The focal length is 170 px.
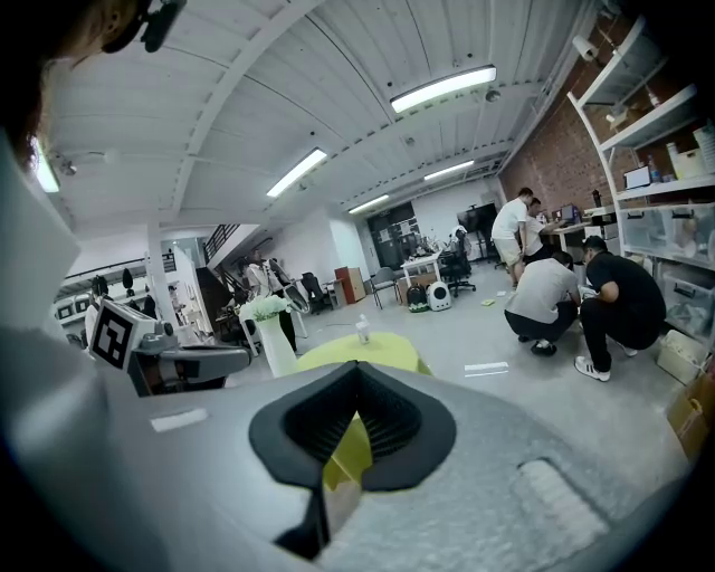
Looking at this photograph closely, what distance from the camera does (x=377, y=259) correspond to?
5310mm

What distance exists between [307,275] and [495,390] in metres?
4.039

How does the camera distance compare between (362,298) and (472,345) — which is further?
(362,298)

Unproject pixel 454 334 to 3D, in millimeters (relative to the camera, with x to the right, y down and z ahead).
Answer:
(1016, 584, 1600)

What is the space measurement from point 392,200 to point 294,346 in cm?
455.5

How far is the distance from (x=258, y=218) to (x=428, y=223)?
454.3 cm

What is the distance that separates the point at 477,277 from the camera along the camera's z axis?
315.6 cm

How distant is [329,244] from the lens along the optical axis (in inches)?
171.45

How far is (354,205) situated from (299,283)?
275.8cm

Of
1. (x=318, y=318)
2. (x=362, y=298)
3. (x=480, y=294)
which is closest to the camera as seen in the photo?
(x=480, y=294)

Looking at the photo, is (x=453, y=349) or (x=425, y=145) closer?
(x=453, y=349)

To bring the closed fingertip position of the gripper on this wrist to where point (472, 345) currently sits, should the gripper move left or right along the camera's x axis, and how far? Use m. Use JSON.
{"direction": "right", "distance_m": 1.045}

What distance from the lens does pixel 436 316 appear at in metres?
2.148

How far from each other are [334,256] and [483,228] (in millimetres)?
4329

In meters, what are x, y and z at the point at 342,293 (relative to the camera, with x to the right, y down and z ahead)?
(-0.401, 0.351, 4.266)

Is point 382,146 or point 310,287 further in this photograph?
point 310,287

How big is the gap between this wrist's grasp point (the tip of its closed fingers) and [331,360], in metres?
0.553

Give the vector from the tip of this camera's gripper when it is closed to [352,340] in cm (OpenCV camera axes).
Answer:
(-1.8, 21.8, 61.9)

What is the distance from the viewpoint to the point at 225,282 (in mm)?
5713

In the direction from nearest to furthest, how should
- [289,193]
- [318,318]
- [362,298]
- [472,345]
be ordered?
[472,345] → [289,193] → [318,318] → [362,298]

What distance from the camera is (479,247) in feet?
14.402

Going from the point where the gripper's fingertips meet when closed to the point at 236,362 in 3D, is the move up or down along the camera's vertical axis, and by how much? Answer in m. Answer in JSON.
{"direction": "down", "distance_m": 0.050}

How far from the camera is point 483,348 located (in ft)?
3.996

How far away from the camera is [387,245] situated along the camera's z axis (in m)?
5.058

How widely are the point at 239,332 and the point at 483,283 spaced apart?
442.5 cm

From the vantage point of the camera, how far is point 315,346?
2310mm

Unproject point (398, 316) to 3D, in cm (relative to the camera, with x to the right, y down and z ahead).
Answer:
(63.2, 58.7, 258.1)
